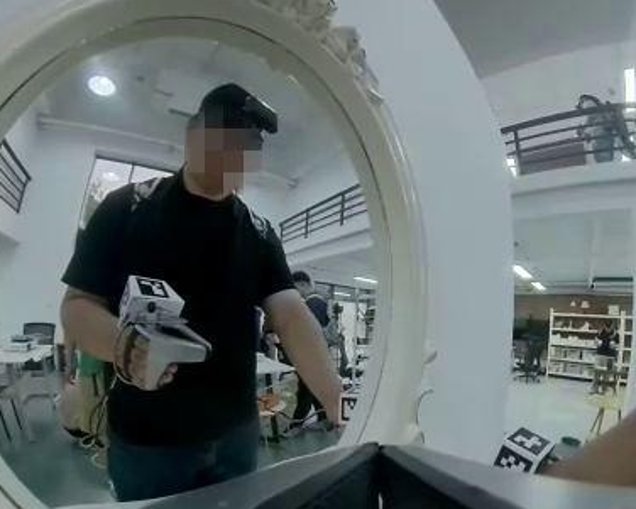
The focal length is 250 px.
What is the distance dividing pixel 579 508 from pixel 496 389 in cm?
82.9

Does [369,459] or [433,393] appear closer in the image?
[369,459]

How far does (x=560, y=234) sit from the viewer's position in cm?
245.9

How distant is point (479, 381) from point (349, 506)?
0.61m

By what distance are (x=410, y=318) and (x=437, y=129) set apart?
377mm

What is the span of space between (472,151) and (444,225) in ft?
1.11

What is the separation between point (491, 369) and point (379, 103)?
2.267ft

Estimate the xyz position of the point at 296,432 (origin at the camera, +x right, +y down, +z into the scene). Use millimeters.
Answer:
(-306, 1884, 2354)

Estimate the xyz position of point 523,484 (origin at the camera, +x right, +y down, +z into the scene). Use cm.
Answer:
(5.6, 6.3, 3.7)

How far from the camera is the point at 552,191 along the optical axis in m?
2.02

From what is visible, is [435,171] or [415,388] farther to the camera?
[435,171]

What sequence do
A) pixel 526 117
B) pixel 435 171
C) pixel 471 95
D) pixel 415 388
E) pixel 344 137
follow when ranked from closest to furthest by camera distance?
1. pixel 415 388
2. pixel 344 137
3. pixel 435 171
4. pixel 471 95
5. pixel 526 117

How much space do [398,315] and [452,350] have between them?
0.550 feet

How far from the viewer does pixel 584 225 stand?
2.03 meters

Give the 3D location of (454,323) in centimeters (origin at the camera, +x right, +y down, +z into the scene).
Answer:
(24.6, 11.9, 40.7)

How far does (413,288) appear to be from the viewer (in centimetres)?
33.2

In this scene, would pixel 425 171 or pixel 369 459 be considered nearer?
pixel 369 459

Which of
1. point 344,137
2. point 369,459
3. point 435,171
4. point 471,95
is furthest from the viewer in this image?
point 471,95

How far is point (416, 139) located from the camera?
15.47 inches

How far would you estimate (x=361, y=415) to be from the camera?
29.2cm

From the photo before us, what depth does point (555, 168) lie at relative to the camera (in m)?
2.14

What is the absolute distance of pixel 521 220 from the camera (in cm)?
240.7

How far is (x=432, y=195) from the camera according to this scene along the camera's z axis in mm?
405
